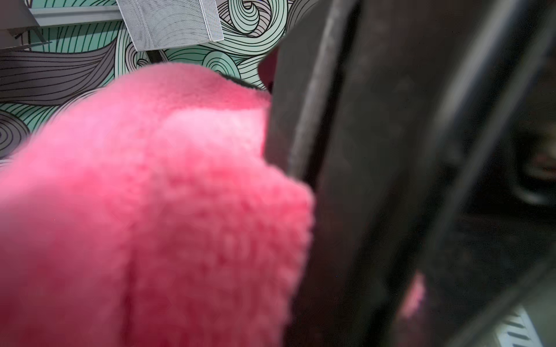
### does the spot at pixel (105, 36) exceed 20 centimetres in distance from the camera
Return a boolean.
True

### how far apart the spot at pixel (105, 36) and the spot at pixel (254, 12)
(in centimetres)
It's about 43.1 centimetres.

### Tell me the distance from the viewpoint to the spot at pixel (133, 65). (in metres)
The depth is 0.633 metres.

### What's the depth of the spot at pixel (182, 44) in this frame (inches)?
I'd say 21.4 inches.

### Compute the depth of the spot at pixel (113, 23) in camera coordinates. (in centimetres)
I'd estimate 56.9 centimetres.

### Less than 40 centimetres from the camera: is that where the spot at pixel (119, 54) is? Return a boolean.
False

